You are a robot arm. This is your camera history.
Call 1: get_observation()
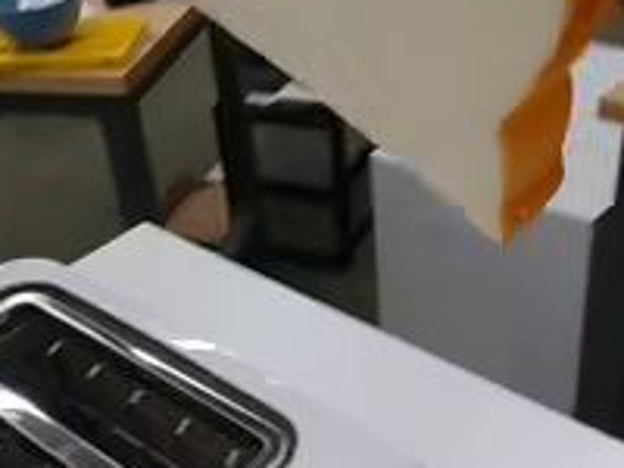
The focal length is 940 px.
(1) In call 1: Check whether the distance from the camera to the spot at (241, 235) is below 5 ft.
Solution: no
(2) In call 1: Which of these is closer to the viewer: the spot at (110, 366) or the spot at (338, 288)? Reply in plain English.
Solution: The spot at (110, 366).
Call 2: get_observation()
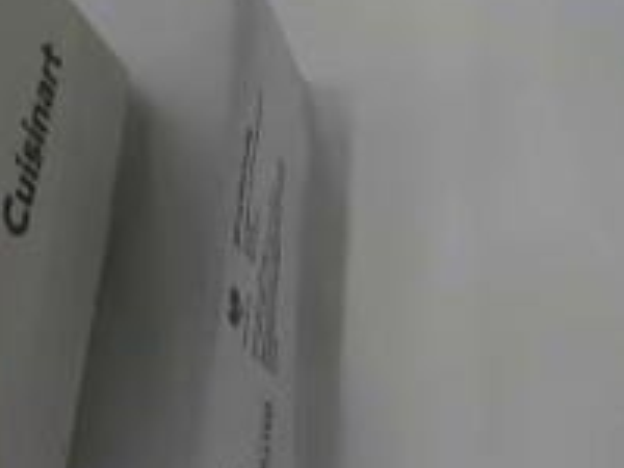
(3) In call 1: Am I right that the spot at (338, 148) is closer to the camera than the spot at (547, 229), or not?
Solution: no
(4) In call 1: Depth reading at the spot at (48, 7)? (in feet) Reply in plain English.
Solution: 4.2 ft or so.
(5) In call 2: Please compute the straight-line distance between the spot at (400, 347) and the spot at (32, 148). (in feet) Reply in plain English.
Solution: ~0.3 ft
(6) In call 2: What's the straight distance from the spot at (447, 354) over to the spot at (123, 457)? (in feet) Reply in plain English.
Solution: They're about 0.3 ft apart.
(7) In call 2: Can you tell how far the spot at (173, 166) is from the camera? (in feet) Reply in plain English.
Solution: About 0.7 ft.
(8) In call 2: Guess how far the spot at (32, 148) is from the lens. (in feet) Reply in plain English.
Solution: Estimated at 0.6 ft.
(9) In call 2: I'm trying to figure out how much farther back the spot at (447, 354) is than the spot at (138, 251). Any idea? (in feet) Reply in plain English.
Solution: Roughly 0.1 ft farther from the camera.
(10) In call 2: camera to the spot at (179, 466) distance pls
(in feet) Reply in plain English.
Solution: 0.6 ft or so.
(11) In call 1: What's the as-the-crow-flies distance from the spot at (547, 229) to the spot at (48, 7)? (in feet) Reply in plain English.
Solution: About 2.4 ft, straight-line.
